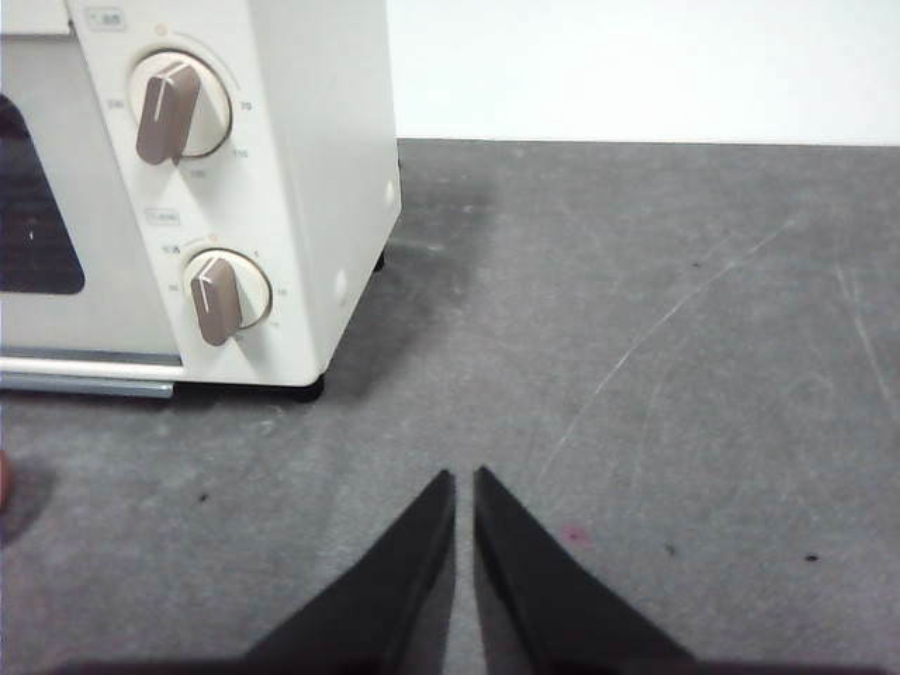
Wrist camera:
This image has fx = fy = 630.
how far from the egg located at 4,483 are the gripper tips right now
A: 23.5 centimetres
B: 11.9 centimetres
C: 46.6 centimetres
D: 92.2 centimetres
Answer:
A
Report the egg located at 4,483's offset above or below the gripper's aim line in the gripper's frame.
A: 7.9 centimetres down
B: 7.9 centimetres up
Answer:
A
